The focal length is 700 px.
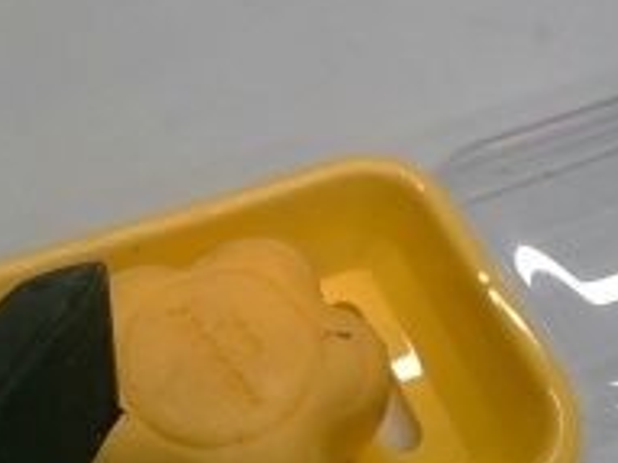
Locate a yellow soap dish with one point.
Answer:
[503, 377]

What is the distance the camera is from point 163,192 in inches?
12.12

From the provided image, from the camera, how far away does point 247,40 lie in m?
0.36

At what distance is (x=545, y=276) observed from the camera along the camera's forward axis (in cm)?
29.1

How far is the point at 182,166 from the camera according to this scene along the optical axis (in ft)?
1.04

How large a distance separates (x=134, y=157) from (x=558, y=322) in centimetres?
19.5

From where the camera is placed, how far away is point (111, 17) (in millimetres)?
370

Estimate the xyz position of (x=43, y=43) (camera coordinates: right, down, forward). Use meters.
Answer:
(-0.133, -0.094, 0.356)

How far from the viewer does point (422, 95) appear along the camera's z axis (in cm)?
34.9

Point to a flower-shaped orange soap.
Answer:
(247, 377)

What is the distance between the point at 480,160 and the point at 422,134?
30 millimetres

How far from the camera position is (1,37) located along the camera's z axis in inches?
14.04

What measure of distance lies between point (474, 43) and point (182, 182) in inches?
6.71

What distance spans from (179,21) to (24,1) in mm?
82

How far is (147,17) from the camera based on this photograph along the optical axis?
0.37 meters

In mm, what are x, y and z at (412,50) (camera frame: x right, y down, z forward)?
(53, -93, 365)
